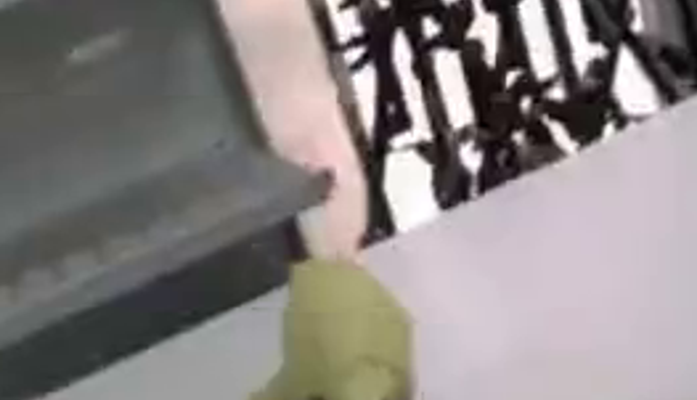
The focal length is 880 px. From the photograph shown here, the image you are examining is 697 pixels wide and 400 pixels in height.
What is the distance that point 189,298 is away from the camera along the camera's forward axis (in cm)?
143.3

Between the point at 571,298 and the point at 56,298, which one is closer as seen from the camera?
the point at 571,298

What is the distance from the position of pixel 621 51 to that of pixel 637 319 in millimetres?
1271

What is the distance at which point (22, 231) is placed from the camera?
52.71 inches

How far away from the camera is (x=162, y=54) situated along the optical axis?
4.571ft

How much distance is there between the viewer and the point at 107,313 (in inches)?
54.19

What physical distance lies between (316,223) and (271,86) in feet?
0.845

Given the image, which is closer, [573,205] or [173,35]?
[573,205]

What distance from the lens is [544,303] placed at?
0.480 m

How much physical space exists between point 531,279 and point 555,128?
99.1 centimetres

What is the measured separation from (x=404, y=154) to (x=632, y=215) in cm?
95.7

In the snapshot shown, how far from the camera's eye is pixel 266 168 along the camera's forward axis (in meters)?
1.255

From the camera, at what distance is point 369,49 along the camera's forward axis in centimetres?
142.3

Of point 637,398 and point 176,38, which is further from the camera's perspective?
point 176,38

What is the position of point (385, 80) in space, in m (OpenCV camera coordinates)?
(0.058, -0.194, 1.437)

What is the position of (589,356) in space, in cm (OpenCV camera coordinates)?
(11.2, 7.3, 41.4)

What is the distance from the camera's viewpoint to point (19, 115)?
132.0 cm

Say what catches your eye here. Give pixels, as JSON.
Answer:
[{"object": "shirt", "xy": [348, 364]}]
